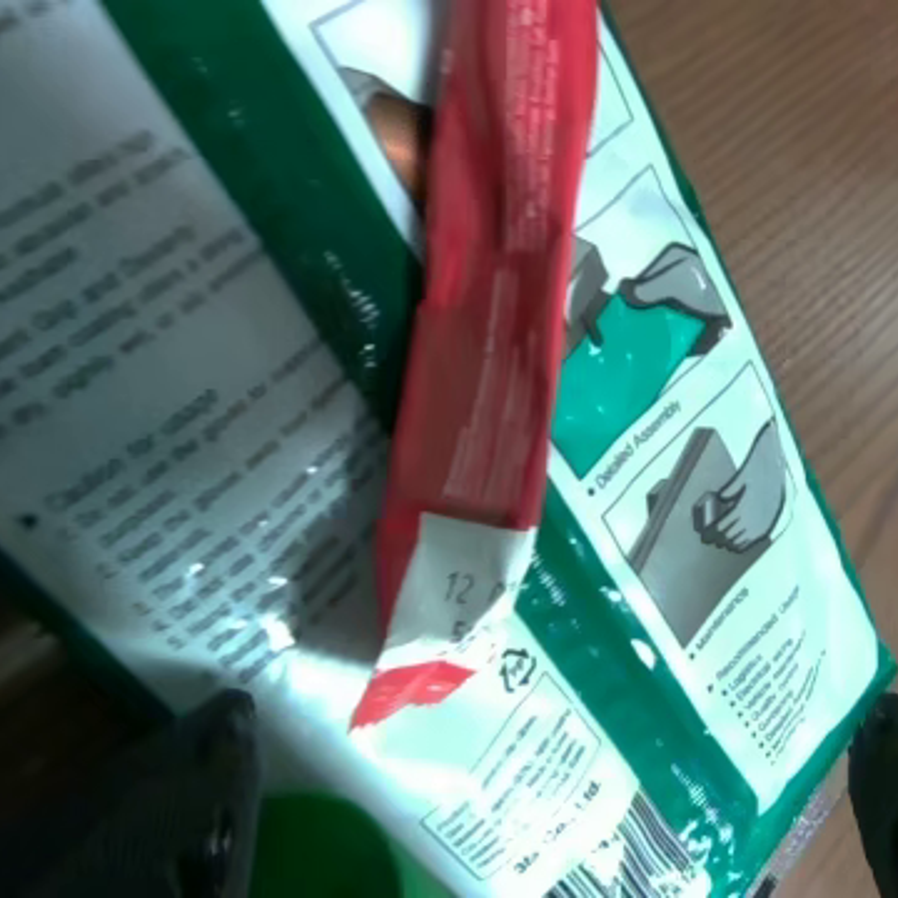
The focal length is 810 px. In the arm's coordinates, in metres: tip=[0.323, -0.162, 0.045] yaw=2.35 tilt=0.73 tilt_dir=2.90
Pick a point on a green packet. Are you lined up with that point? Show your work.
Green packet: pixel (83, 190)
Spot straight below the gripper: (405, 654)
Error right in the image ≈ -0.039 m
Error up in the image ≈ 0.064 m
Image right, in the arm's axes = (cos(yaw), sin(yaw)) = (cos(2.35), sin(2.35)) = (-0.703, 0.711)
Image up, in the arm's axes = (-sin(yaw), cos(yaw)) = (-0.711, -0.703)
Move = error right × image right + error up × image up = -0.039 × (-0.703, 0.711) + 0.064 × (-0.711, -0.703) = (-0.018, -0.073) m
Target = tip + move = (0.323, -0.162) + (-0.018, -0.073) = (0.305, -0.235) m
Length of the move = √((-0.018)² + (-0.073)²) = 0.075 m
Lined up (within 0.02 m)? 0.075 ≥ 0.02, so no
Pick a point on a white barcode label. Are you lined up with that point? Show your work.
White barcode label: pixel (632, 859)
Spot straight below the gripper: (405, 654)
Error right in the image ≈ 0.056 m
Error up in the image ≈ -0.058 m
Image right, in the arm's axes = (cos(yaw), sin(yaw)) = (cos(2.35), sin(2.35)) = (-0.703, 0.711)
Image up, in the arm's axes = (-sin(yaw), cos(yaw)) = (-0.711, -0.703)
Move = error right × image right + error up × image up = 0.056 × (-0.703, 0.711) + (-0.058) × (-0.711, -0.703) = (0.002, 0.081) m
Target = tip + move = (0.323, -0.162) + (0.002, 0.081) = (0.325, -0.081) m
Length of the move = √(0.002² + 0.081²) = 0.081 m
Lined up (within 0.02 m)? 0.081 ≥ 0.02, so no
